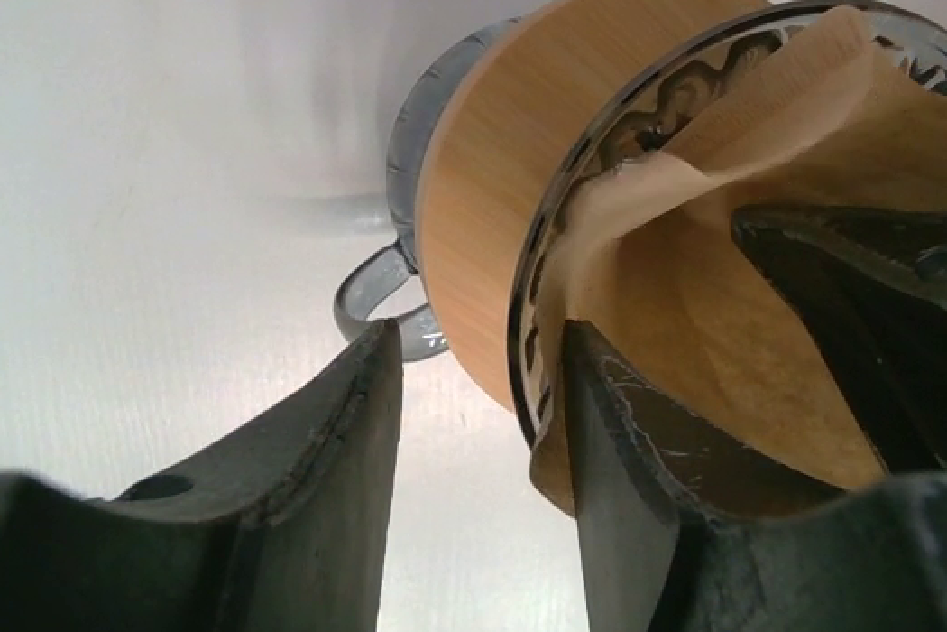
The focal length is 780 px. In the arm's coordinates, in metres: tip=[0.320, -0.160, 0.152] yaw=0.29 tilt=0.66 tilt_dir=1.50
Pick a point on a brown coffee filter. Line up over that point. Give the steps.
Brown coffee filter: pixel (821, 132)
Going straight down, the gripper lands at: (439, 274)
Gap right in the image ~ 0.050 m
Gap up in the image ~ 0.040 m
Image right, in the arm's axes = (cos(yaw), sin(yaw)) = (cos(0.29), sin(0.29)) = (0.958, 0.286)
Image up, in the arm's axes = (-sin(yaw), cos(yaw)) = (-0.286, 0.958)
Move = gap right * image right + gap up * image up = 0.050 * (0.958, 0.286) + 0.040 * (-0.286, 0.958) = (0.036, 0.053) m
New position = tip + move = (0.320, -0.160) + (0.036, 0.053) = (0.356, -0.107) m
Length of the move = sqrt(0.036**2 + 0.053**2) = 0.064 m
Lined up already (within 0.02 m)? 0.064 >= 0.02, so no
